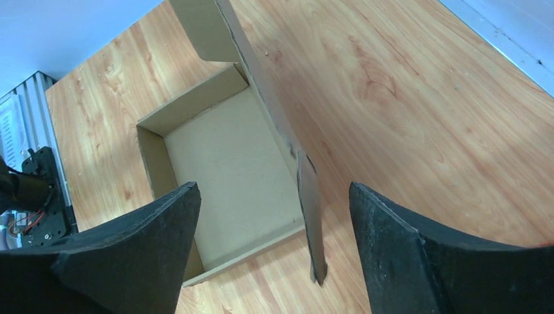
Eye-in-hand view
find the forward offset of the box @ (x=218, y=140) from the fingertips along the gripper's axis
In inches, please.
9.1 inches

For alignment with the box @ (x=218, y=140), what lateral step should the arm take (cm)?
left: 8.6 centimetres

